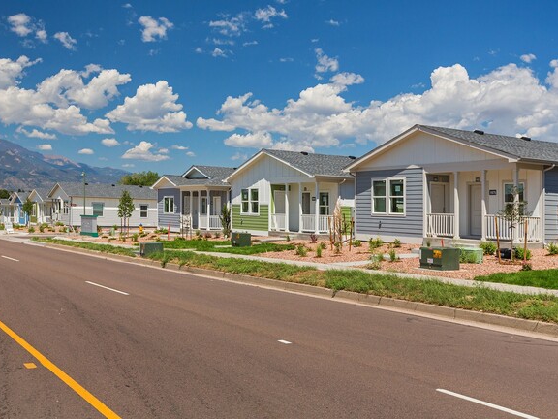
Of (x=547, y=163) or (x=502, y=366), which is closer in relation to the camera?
(x=502, y=366)

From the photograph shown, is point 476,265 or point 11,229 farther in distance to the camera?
point 11,229

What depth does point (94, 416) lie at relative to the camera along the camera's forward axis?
505 cm

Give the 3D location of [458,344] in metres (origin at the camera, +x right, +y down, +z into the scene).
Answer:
(2.58, 1.94, 8.21)

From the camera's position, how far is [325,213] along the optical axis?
1267 inches

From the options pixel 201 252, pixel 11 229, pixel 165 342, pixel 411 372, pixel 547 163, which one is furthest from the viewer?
pixel 11 229

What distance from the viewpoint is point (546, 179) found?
20.6 metres

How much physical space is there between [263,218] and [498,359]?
26155 millimetres

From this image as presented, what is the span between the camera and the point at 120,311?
410 inches

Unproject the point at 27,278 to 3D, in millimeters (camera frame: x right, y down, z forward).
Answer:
(-6892, 1899, 15532)

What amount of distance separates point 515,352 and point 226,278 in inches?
393

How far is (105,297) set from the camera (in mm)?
12212

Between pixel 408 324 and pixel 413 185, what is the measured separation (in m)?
15.0

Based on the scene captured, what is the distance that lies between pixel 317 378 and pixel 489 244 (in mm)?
14552

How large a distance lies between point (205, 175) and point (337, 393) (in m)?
35.6

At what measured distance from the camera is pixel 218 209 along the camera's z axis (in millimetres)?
40677

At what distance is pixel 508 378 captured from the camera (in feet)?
21.1

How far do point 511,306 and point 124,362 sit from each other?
6.94 meters

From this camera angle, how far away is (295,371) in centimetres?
652

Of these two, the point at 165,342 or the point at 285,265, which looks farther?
the point at 285,265

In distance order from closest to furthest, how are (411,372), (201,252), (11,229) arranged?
(411,372)
(201,252)
(11,229)

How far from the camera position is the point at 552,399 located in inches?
226

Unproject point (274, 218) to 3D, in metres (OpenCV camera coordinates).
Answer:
(-0.25, 0.53, 32.62)
